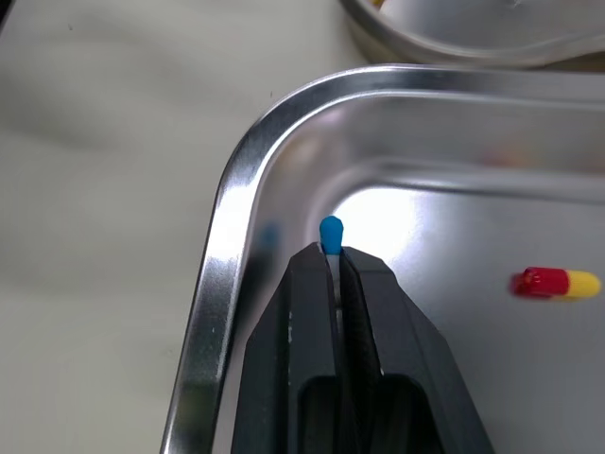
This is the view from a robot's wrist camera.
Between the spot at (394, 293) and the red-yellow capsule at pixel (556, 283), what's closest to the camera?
the spot at (394, 293)

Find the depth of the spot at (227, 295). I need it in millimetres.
91 millimetres

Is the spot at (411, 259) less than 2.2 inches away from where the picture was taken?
no

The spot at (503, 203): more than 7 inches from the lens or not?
no

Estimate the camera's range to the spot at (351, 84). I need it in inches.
4 inches

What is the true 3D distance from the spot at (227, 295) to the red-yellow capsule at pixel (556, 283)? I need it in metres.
0.09 metres

